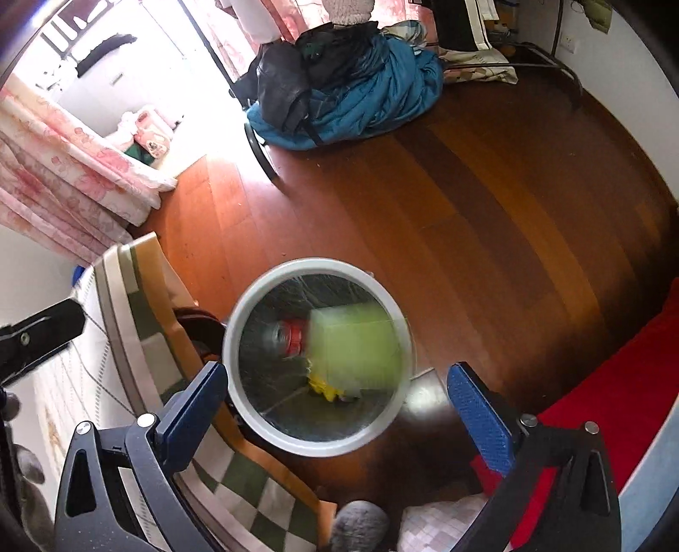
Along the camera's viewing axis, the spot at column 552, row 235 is 49.6 cm out.
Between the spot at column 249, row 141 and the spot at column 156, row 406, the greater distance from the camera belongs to the spot at column 249, row 141.
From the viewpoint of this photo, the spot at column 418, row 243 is 58.5 cm away.
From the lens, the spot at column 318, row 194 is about 69.1 cm away.
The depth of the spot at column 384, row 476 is 46.1 cm.
